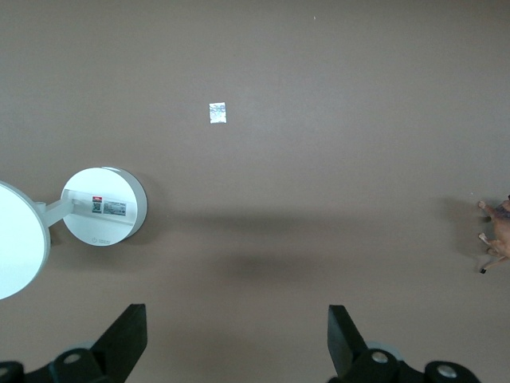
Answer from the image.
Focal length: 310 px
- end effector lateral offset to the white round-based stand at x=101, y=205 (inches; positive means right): -8.7
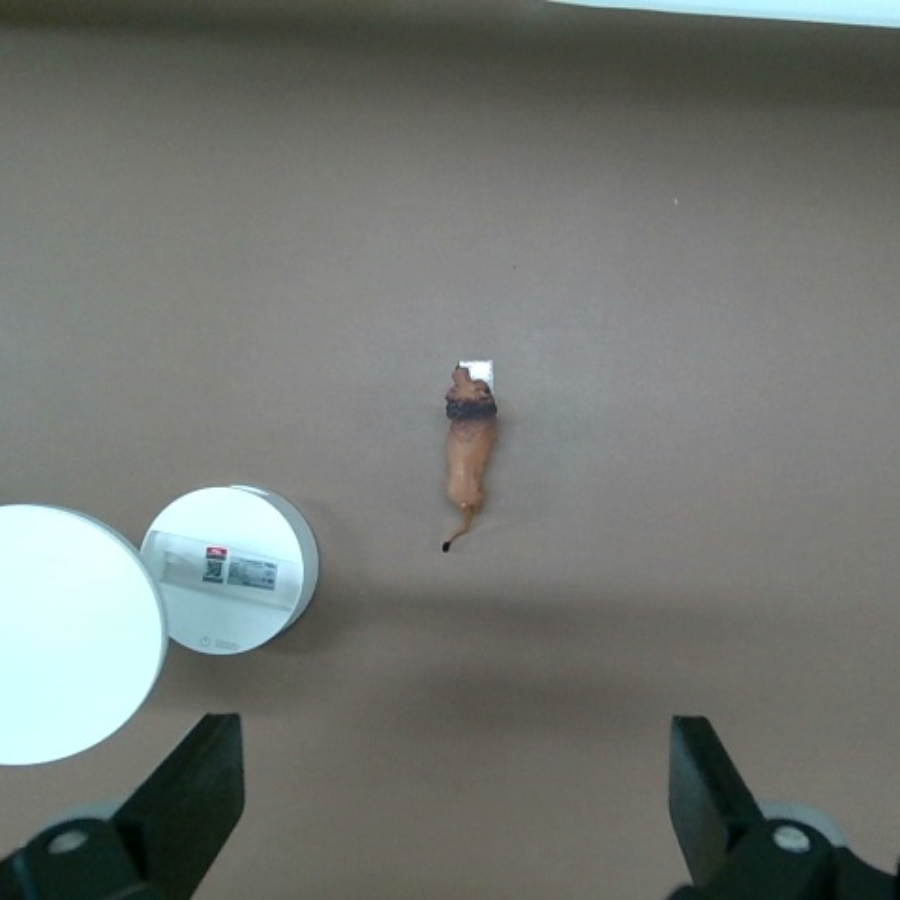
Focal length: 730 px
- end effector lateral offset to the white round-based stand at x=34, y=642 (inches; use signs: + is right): -7.9
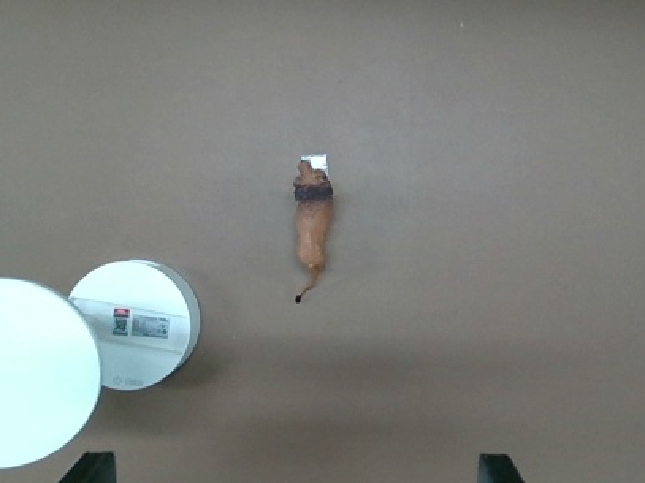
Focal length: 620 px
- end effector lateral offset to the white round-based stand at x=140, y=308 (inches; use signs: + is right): -6.6
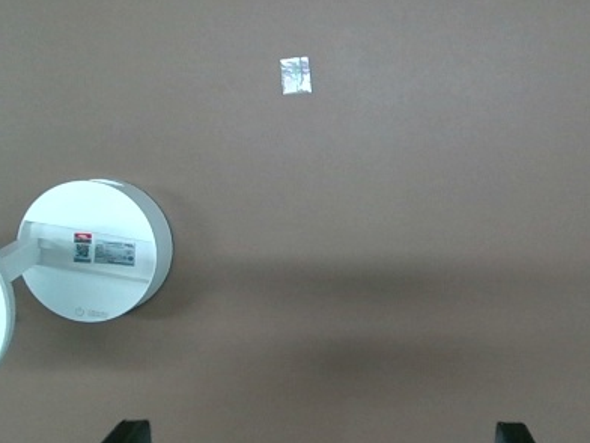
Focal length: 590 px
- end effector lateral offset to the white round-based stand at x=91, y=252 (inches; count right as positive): -8.3
